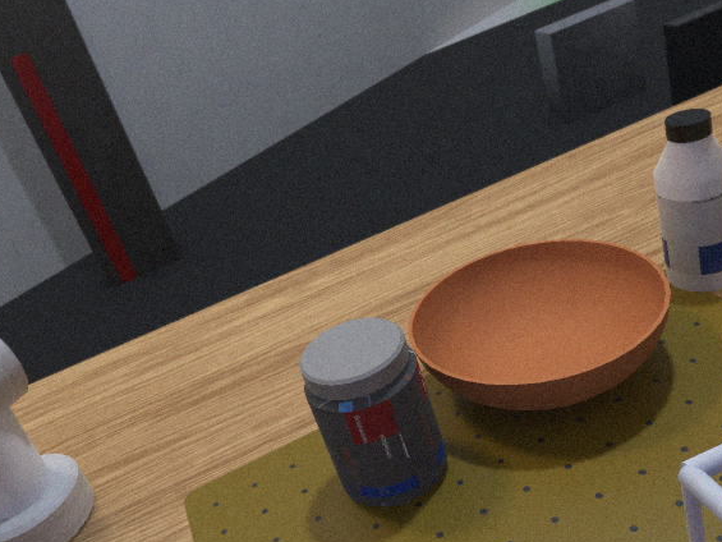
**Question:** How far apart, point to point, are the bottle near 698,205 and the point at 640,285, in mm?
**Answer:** 69 millimetres

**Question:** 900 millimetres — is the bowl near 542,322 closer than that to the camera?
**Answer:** yes

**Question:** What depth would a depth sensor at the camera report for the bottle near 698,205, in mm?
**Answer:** 556 millimetres

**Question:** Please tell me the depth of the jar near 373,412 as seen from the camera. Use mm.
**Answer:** 448 millimetres

